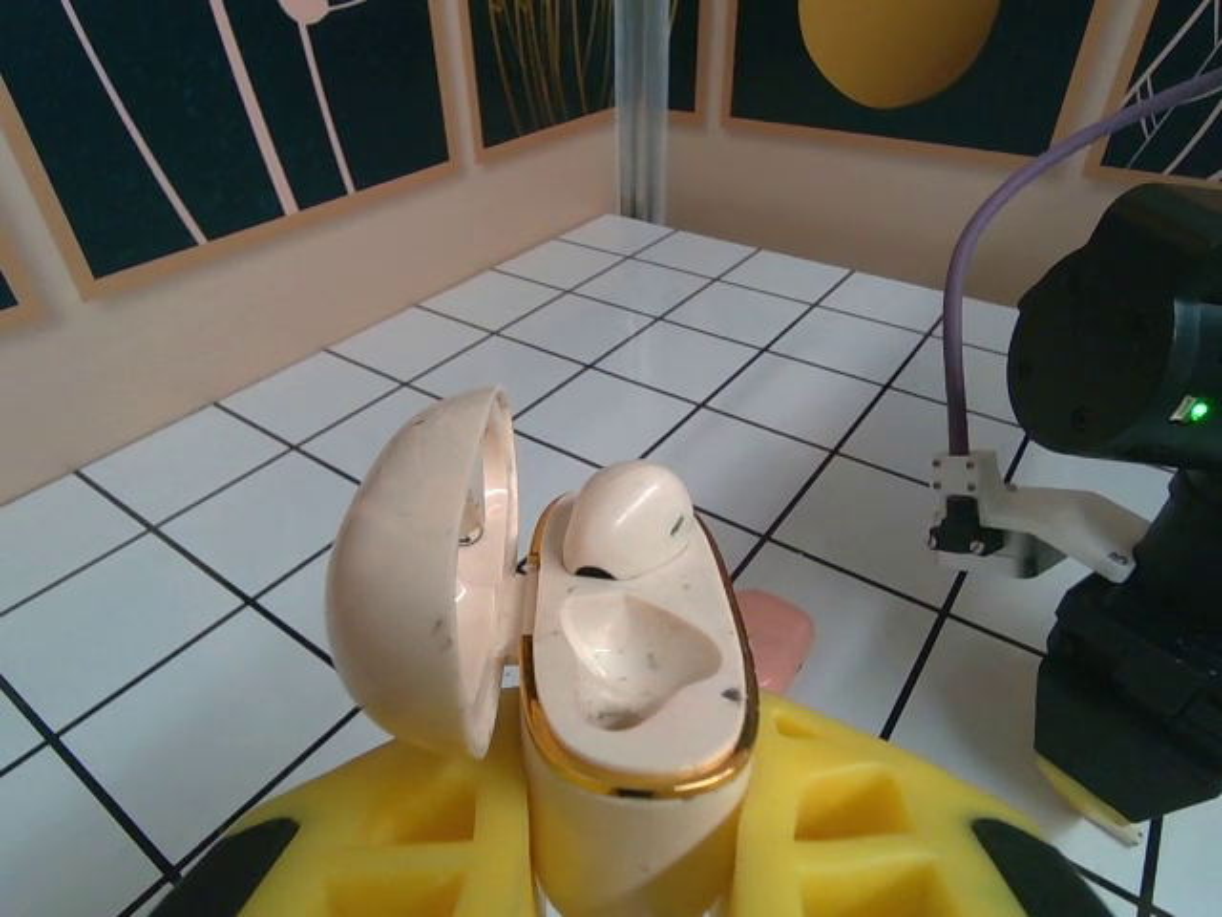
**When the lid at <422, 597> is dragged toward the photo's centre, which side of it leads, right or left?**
right

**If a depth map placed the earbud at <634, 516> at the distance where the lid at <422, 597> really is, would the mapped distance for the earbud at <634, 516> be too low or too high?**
too low

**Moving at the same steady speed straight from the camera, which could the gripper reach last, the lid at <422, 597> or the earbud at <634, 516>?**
the earbud

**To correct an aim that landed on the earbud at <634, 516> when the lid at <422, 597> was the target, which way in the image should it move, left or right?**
left

